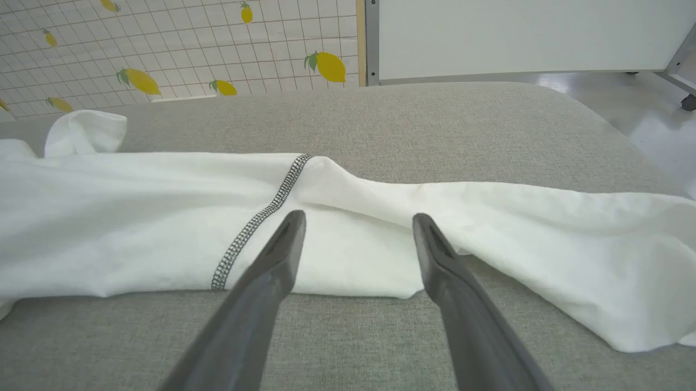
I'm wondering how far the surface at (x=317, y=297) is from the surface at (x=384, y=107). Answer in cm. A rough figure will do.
23

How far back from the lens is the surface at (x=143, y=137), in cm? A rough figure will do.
28

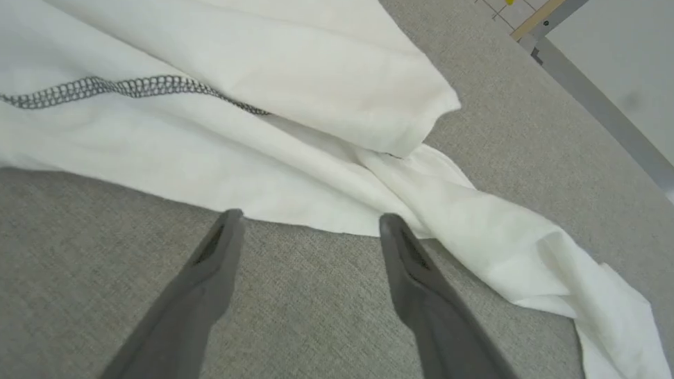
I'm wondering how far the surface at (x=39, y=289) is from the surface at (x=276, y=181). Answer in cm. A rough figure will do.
9

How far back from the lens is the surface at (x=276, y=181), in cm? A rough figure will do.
15

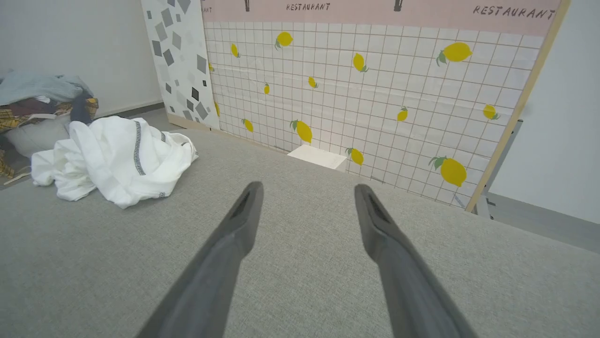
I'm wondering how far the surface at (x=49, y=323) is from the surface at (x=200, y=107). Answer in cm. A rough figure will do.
128

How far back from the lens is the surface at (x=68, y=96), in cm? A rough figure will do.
106

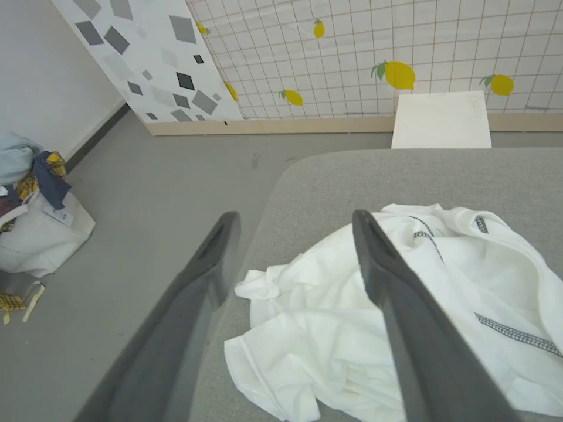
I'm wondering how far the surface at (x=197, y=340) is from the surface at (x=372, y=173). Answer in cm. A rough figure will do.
37

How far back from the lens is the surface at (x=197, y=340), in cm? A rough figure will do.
7

